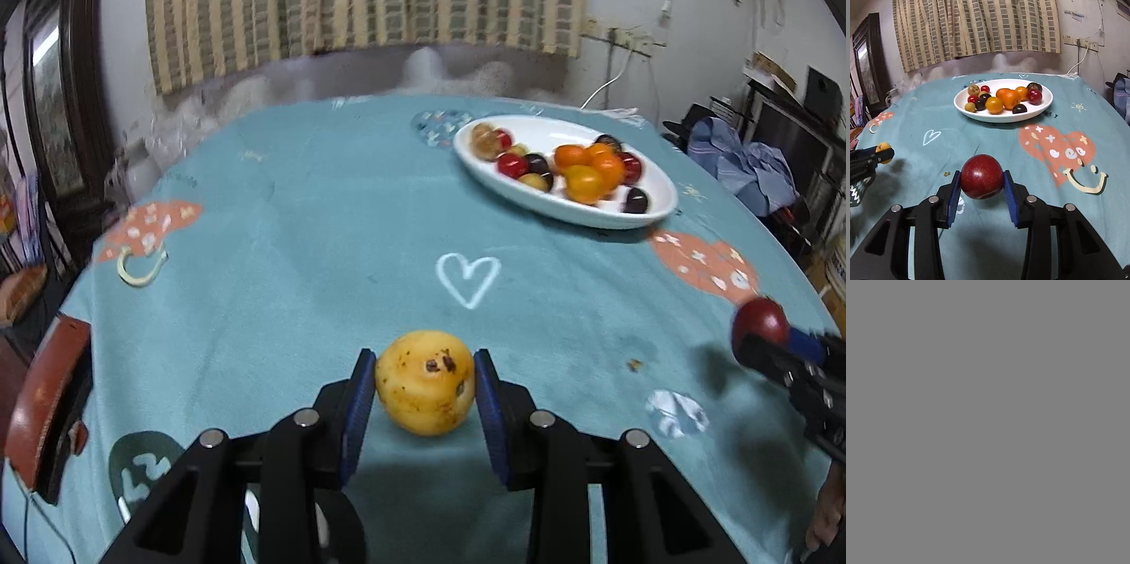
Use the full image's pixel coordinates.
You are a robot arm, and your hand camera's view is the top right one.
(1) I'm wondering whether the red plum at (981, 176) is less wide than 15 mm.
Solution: no
